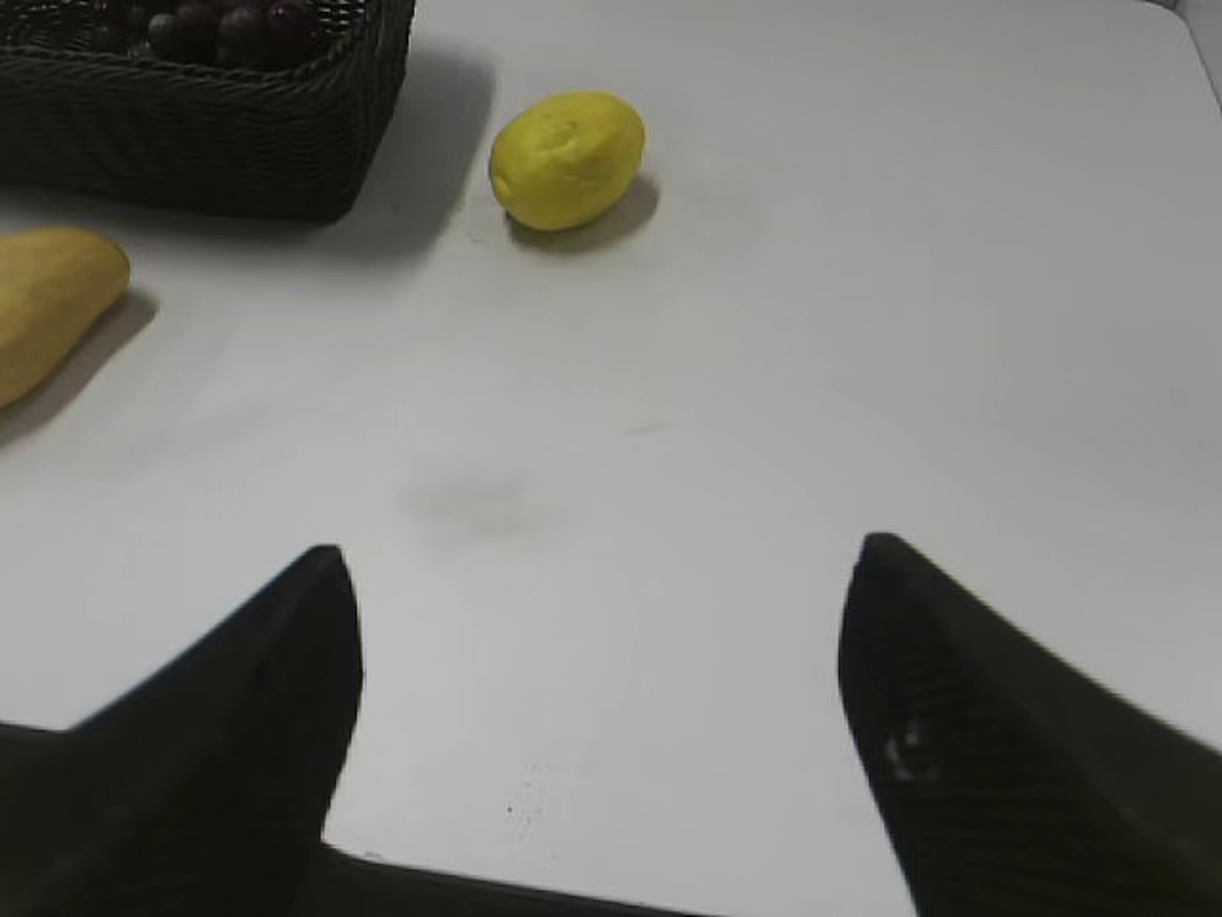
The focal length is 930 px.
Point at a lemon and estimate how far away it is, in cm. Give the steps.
Position in the image: (564, 159)
Endpoints: (489, 162), (642, 162)
Size in the image = 642 − 489 = 153 px
Physical size ≈ 7.5 cm
Depth = focal length × physical size ÷ size in the image = 930 × 7.5 ÷ 153 = 45.6 cm
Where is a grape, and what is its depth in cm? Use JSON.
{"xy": [228, 33], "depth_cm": 48.7}
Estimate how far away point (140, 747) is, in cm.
7.6
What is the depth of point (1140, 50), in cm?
57.9
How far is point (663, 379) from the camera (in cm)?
41.9
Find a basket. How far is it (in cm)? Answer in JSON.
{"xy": [210, 117], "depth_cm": 39.9}
